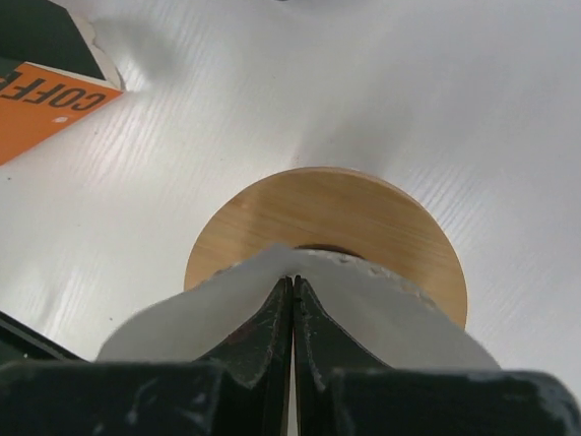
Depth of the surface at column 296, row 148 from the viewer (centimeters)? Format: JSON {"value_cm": 29.3}
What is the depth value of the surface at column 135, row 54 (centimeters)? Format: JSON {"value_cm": 29.1}
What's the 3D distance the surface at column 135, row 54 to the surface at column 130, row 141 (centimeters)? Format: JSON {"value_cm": 6.3}
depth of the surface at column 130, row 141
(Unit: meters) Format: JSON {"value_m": 0.310}
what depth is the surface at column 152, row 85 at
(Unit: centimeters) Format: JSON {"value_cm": 29.5}
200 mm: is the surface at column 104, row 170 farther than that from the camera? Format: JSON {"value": true}
